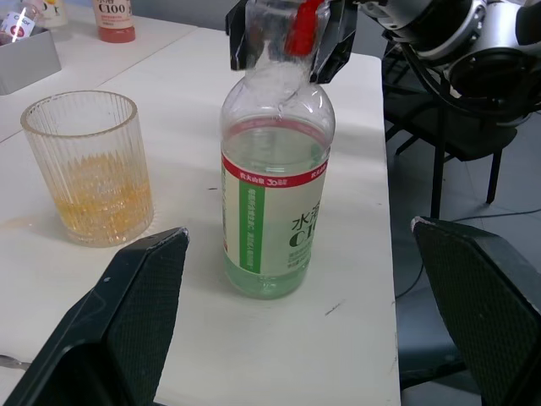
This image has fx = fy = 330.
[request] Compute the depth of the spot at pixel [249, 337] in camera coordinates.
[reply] ~20.0 centimeters
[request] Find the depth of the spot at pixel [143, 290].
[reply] ~6.8 centimeters
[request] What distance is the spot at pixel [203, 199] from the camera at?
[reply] ~29.5 centimeters
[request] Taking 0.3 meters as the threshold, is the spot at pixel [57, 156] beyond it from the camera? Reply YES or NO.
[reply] NO
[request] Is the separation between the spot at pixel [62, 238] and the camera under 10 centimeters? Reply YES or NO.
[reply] NO
